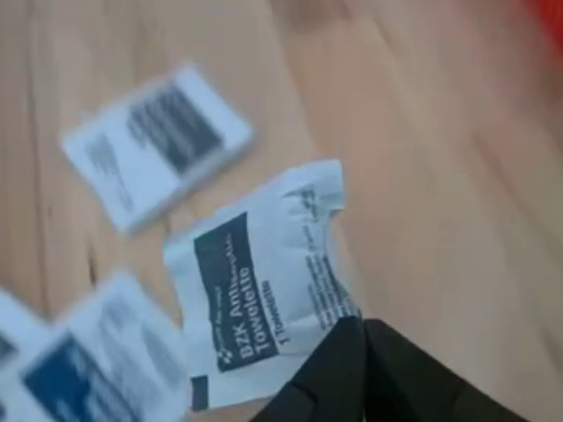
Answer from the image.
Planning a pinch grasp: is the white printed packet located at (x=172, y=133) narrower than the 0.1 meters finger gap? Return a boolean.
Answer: True
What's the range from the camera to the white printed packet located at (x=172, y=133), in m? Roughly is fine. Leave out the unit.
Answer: 0.18
